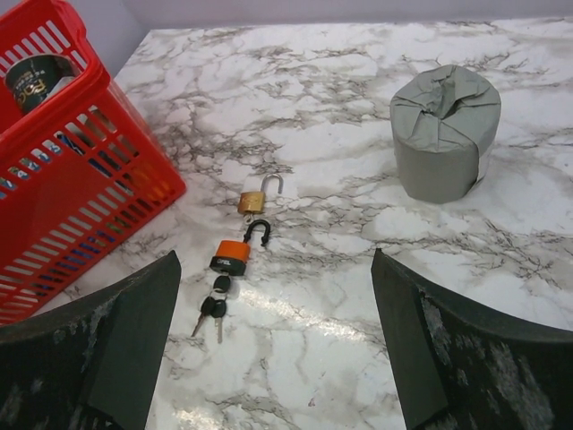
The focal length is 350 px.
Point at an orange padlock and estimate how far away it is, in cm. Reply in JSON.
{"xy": [229, 260], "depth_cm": 45.3}
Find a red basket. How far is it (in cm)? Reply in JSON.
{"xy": [72, 203], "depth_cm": 45.0}
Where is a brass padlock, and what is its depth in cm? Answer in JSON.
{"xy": [252, 203], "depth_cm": 50.1}
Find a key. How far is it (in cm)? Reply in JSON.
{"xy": [208, 306], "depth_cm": 45.0}
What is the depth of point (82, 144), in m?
0.403
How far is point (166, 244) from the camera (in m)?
0.530
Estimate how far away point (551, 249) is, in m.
0.362
